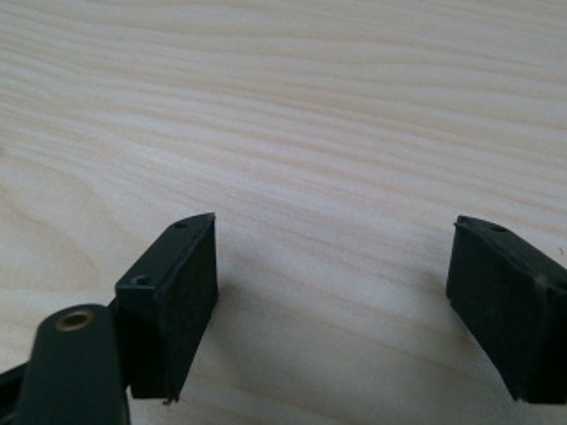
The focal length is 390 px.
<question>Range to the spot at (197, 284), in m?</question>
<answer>Approx. 0.080 m</answer>
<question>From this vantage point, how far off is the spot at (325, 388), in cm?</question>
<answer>Approx. 9.3 cm</answer>
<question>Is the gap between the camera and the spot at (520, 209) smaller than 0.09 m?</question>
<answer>No</answer>
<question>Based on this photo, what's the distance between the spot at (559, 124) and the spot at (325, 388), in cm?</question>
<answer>Approx. 12.3 cm</answer>
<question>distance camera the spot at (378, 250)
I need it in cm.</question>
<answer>Approx. 11.1 cm</answer>
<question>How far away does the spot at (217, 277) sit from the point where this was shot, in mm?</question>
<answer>Approx. 108 mm</answer>
